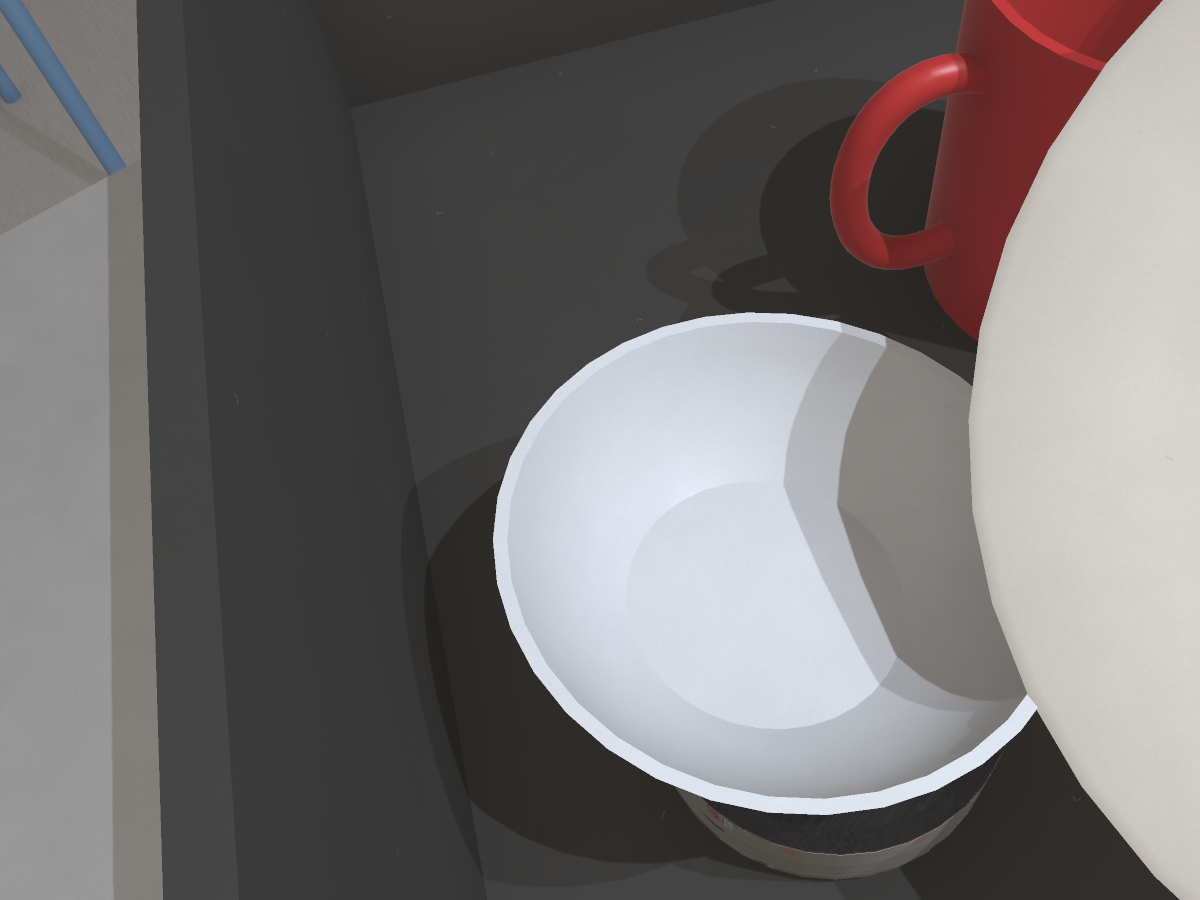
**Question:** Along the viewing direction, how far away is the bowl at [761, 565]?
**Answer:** 0.280m

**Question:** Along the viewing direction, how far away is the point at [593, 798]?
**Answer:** 0.298m

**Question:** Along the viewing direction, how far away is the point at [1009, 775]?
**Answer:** 0.289m

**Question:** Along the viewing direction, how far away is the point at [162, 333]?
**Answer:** 0.174m

